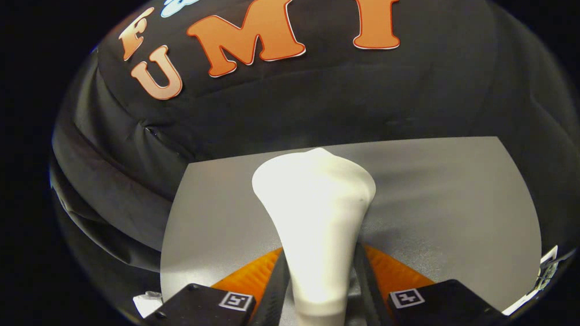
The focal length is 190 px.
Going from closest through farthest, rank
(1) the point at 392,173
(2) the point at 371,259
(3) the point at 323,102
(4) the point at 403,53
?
1. (2) the point at 371,259
2. (1) the point at 392,173
3. (4) the point at 403,53
4. (3) the point at 323,102

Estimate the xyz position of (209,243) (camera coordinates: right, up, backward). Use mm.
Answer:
(-122, -127, -230)

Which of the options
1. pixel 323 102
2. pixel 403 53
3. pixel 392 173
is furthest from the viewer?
pixel 323 102

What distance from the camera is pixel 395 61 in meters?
0.538

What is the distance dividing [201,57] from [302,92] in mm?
482

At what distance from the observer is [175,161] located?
4.074 feet

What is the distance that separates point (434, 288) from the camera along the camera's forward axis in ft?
0.155

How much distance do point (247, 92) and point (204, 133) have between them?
16.92 inches

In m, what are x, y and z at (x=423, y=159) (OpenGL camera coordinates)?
(0.192, 0.009, -0.226)

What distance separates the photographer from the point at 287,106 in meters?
0.812

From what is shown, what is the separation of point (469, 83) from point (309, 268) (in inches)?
38.81

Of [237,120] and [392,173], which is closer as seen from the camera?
[392,173]

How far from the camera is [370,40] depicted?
1.608 feet

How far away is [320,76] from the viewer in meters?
0.662

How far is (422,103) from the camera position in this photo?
65.8 cm

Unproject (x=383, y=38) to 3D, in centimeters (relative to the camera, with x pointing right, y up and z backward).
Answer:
(29.8, 52.9, -46.7)

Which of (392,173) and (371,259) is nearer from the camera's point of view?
(371,259)

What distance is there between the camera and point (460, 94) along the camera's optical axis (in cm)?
53.5

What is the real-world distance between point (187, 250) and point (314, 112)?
771 millimetres

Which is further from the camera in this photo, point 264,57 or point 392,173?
point 264,57

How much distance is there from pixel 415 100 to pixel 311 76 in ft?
1.556

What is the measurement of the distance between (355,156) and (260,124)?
2.413 ft

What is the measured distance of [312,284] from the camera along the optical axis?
0.110 meters
